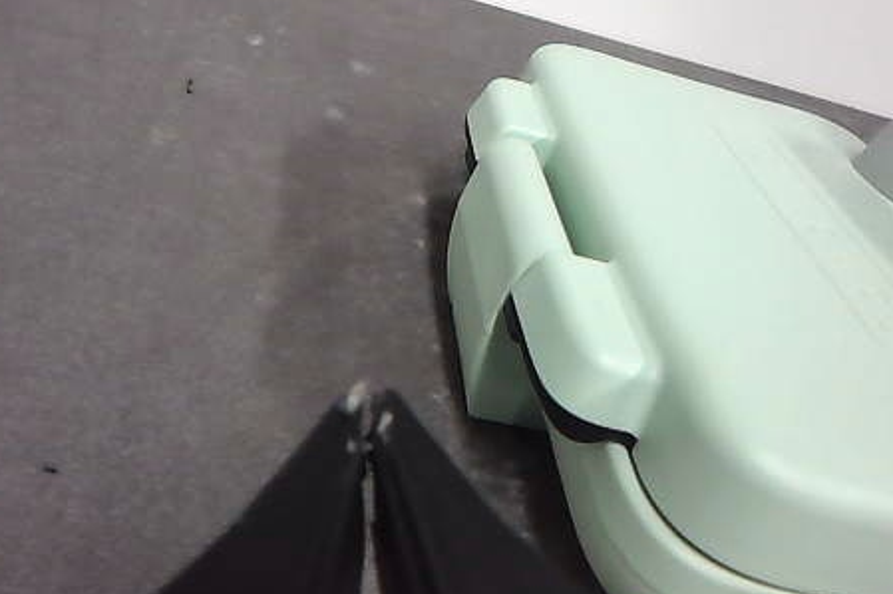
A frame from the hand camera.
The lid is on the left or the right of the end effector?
right
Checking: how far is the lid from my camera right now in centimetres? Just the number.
25.8
